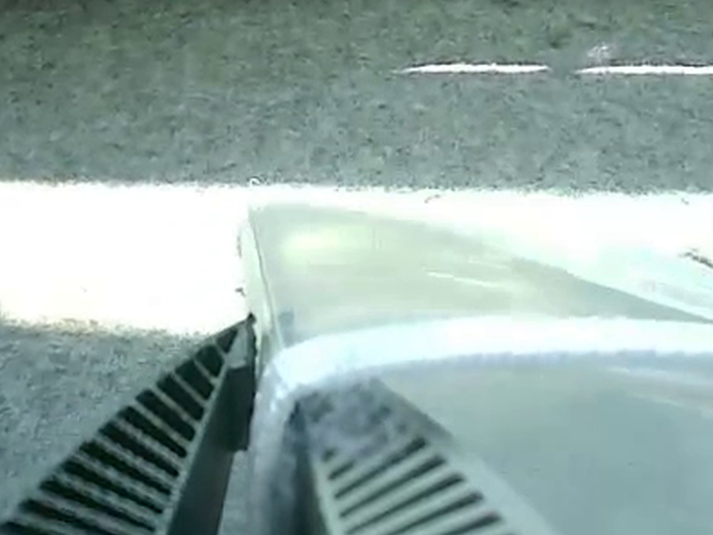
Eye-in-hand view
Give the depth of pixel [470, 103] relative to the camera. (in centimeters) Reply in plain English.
Pixel [470, 103] appears at a camera distance of 35.6 centimeters.
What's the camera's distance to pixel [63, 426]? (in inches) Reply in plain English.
Seen from the camera, pixel [63, 426] lies at a depth of 10.7 inches.
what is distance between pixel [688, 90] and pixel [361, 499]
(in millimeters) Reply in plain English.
The real-world distance between pixel [688, 90] and pixel [361, 499] is approximately 320 millimeters.
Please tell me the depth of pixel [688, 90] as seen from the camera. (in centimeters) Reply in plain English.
The distance from the camera to pixel [688, 90] is 36.4 centimeters.
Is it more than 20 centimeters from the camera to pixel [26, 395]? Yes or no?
Yes.
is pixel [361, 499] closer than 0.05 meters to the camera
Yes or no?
No.
